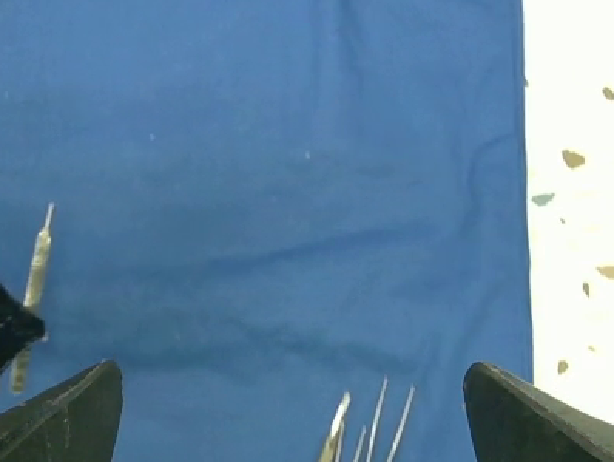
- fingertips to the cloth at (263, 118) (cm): 34.8
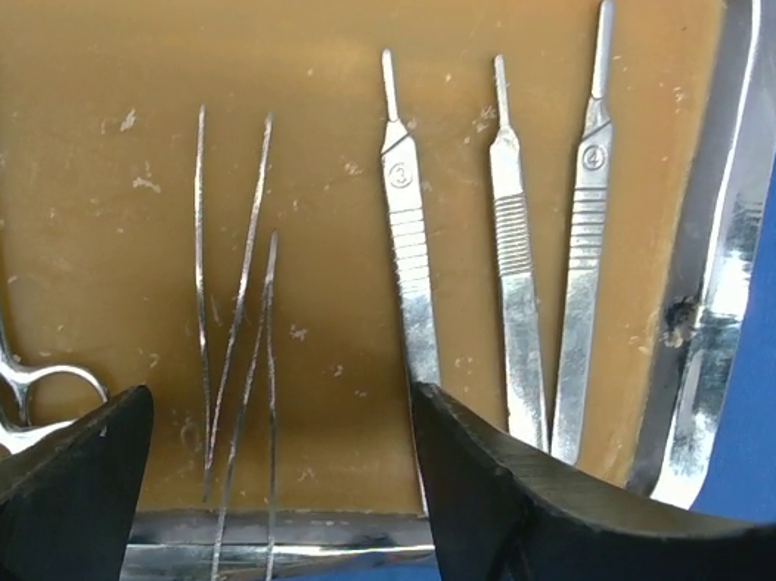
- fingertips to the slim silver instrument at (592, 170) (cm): 9.8
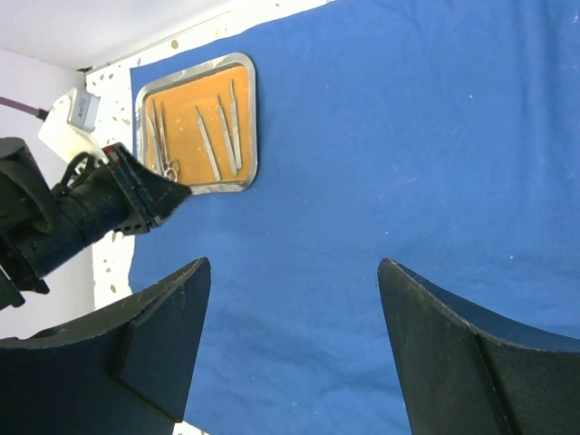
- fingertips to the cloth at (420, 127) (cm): 27.5
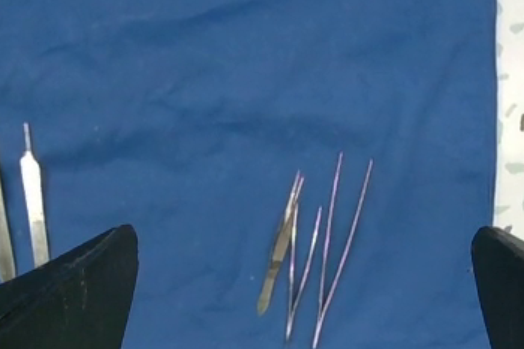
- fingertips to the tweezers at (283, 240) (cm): 24.0
